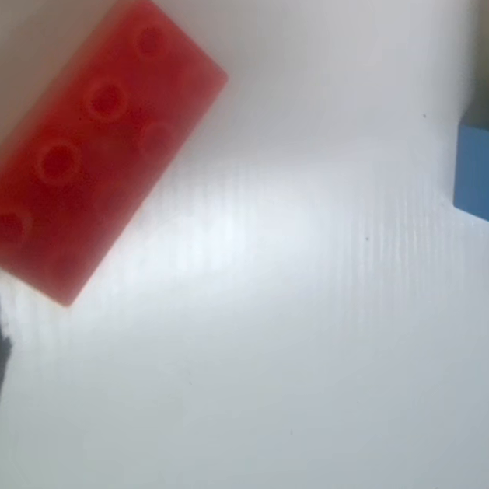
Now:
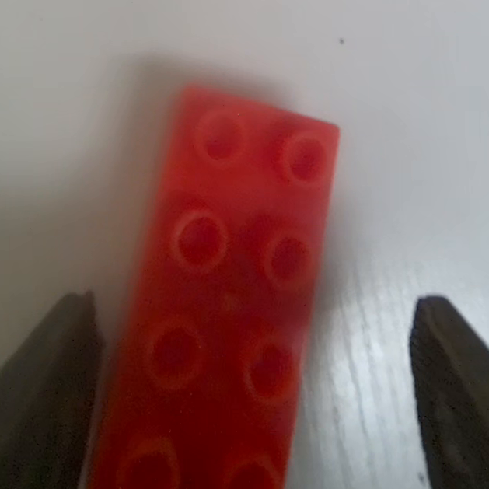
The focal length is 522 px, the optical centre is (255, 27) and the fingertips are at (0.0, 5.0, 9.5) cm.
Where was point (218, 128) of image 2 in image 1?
[150, 33]
